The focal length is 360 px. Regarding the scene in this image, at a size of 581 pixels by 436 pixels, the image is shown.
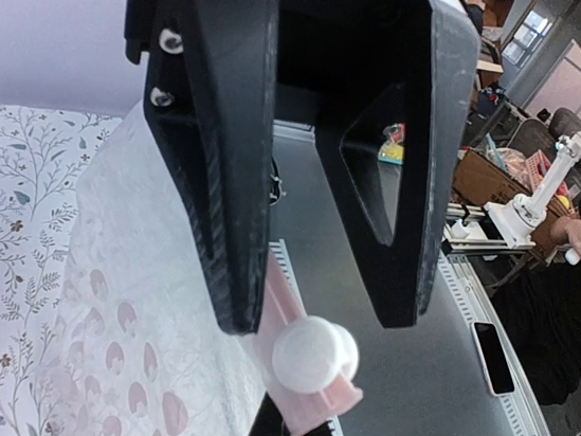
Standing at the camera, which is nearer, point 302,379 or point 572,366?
point 302,379

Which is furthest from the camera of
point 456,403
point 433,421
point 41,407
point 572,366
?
point 572,366

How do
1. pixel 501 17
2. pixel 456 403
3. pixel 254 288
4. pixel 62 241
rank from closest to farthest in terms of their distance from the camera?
pixel 254 288
pixel 62 241
pixel 456 403
pixel 501 17

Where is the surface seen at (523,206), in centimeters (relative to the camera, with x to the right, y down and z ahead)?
(64.1, -2.6, 85.4)

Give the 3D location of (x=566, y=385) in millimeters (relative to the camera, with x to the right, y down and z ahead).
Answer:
(672, 414, 637)

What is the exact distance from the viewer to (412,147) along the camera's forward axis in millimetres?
82

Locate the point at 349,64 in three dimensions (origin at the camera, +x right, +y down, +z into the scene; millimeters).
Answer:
(19, -49, 107)

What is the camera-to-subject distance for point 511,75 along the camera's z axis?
4375mm

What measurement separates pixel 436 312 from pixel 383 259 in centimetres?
57.9

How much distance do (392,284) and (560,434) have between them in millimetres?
2656

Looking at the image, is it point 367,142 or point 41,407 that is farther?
point 41,407

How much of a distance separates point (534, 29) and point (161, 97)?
5.83 m

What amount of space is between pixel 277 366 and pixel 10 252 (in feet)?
1.45

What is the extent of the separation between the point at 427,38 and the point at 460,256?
0.76 meters

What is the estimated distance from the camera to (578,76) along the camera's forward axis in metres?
2.65

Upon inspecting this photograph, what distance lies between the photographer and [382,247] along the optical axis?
93 millimetres

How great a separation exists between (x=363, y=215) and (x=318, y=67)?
0.05 metres

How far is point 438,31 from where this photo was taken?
7.7cm

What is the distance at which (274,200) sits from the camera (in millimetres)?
608

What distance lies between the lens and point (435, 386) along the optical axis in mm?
486

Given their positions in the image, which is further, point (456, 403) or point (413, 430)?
point (456, 403)

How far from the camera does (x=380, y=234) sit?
0.10 meters

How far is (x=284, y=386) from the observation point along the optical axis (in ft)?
0.23
